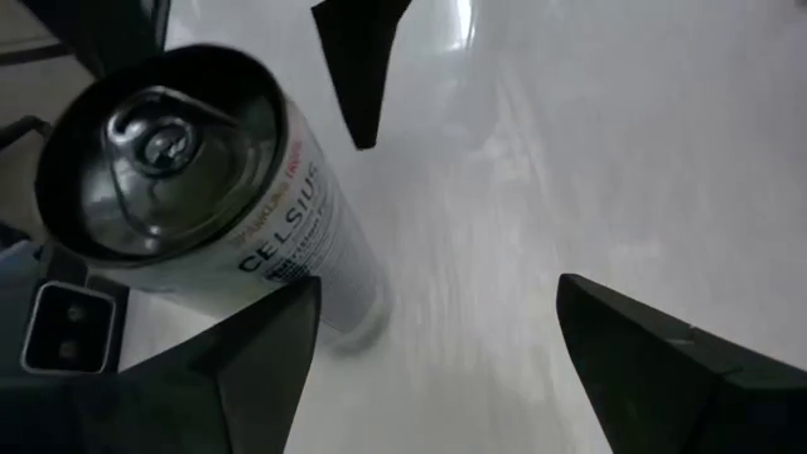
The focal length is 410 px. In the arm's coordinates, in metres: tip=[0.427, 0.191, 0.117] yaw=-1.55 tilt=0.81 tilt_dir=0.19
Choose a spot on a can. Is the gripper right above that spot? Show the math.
Can: pixel (192, 199)
Spot straight below the gripper: (460, 353)
Gap right in the picture ≈ -0.043 m
Gap up in the picture ≈ 0.008 m
Picture right, in the arm's axes = (cos(yaw), sin(yaw)) = (cos(-1.55), sin(-1.55)) = (0.021, -1.000)
Picture up, in the arm's axes = (-sin(yaw), cos(yaw)) = (1.000, 0.021)
Move = gap right * picture right + gap up * picture up = -0.043 * (0.021, -1.000) + 0.008 * (1.000, 0.021) = (0.007, 0.043) m
Goal = tip + move = (0.427, 0.191) + (0.007, 0.043) = (0.434, 0.234) m
Length of the move = sqrt(0.007^2 + 0.043^2) = 0.044 m
Lined up (within 0.02 m)? 0.044 >= 0.02, so no
